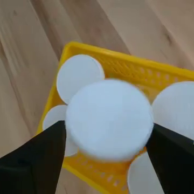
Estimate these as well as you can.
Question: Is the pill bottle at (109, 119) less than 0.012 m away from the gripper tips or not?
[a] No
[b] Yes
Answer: [a]

